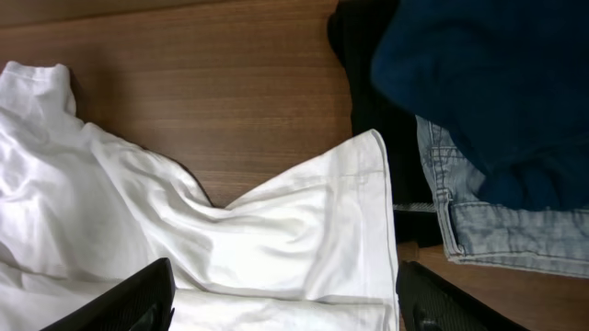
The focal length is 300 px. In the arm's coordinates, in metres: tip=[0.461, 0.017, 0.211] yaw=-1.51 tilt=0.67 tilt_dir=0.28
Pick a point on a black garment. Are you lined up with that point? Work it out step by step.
Black garment: at (361, 17)
Where the gripper would land if lowered straight down: (328, 246)
Error right in the picture: about 0.041 m
Error up in the picture: about 0.234 m
Picture right, in the arm's axes = (cos(yaw), sin(yaw)) = (cos(-1.51), sin(-1.51)) = (0.061, -0.998)
Picture up, in the arm's axes = (-sin(yaw), cos(yaw)) = (0.998, 0.061)
Move = error right * picture right + error up * picture up = 0.041 * (0.061, -0.998) + 0.234 * (0.998, 0.061) = (0.236, -0.027) m
Goal = tip + move = (0.461, 0.017) + (0.236, -0.027) = (0.697, -0.010) m
Distance to move = sqrt(0.236^2 + (-0.027)^2) = 0.238 m
Lined up (within 0.02 m)? 0.238 >= 0.02, so no
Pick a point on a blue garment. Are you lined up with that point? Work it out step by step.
Blue garment: at (481, 62)
Where the gripper would land if lowered straight down: (328, 246)
Error right in the picture: about 0.118 m
Error up in the picture: about 0.132 m
Picture right, in the arm's axes = (cos(yaw), sin(yaw)) = (cos(-1.51), sin(-1.51)) = (0.061, -0.998)
Picture up, in the arm's axes = (-sin(yaw), cos(yaw)) = (0.998, 0.061)
Move = error right * picture right + error up * picture up = 0.118 * (0.061, -0.998) + 0.132 * (0.998, 0.061) = (0.139, -0.110) m
Goal = tip + move = (0.461, 0.017) + (0.139, -0.110) = (0.600, -0.093) m
Distance to move = sqrt(0.139^2 + (-0.110)^2) = 0.177 m
Lined up (within 0.02 m)? 0.177 >= 0.02, so no
